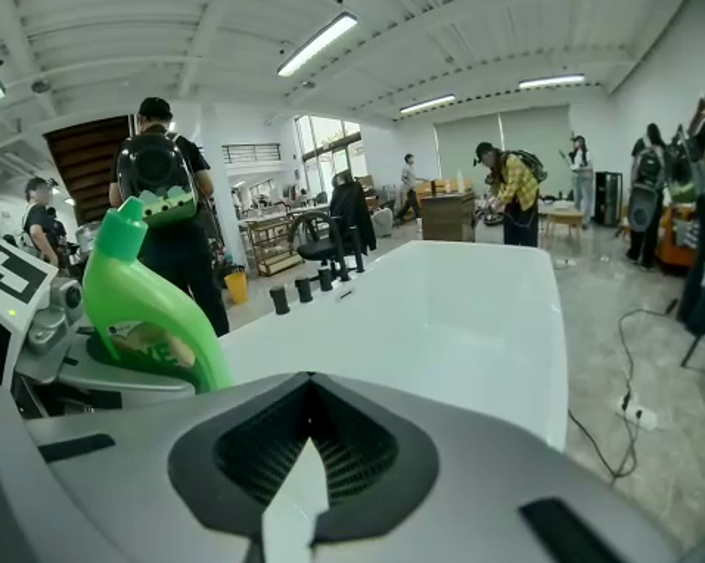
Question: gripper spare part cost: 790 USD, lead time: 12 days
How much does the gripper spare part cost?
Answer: The gripper spare part costs 790 USD.

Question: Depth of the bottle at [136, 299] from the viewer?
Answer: 4 inches

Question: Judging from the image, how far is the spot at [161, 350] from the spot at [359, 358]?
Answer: 31 inches

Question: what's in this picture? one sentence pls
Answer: A gripper camera's wide-angle view of a big bright workshop-like room, with a green bottle on the left, a glossy white tub-like fixture in front and several people in the background.

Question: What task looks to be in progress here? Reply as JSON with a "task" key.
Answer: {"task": "handling a green squeeze bottle with a gripper next to a white tub, possibly for cleaning"}

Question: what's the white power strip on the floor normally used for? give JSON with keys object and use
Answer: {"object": "power strip", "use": "plugging several electrical devices into one outlet"}

